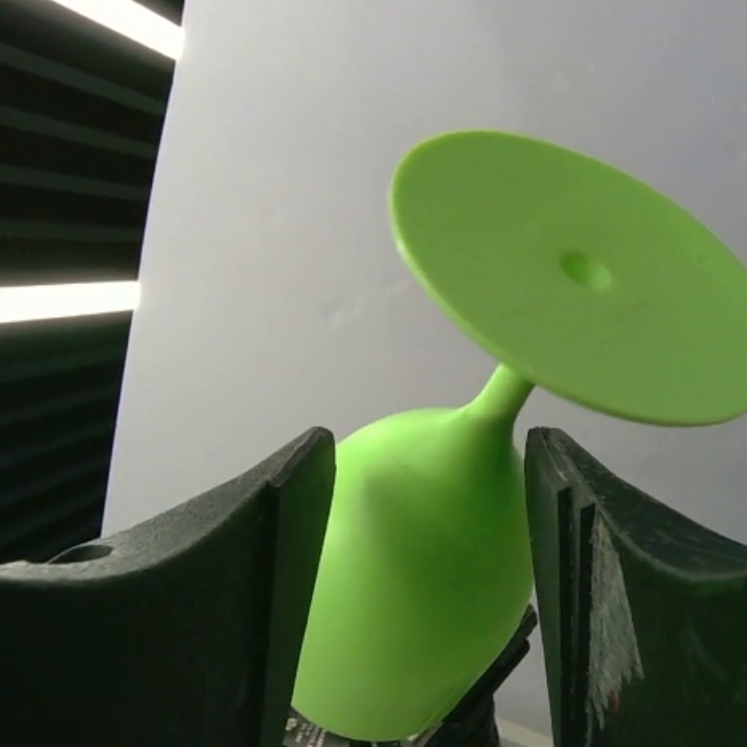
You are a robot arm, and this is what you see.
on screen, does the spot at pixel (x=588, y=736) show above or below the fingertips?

below

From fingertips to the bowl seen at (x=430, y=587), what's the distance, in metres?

0.036

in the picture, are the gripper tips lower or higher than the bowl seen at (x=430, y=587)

higher

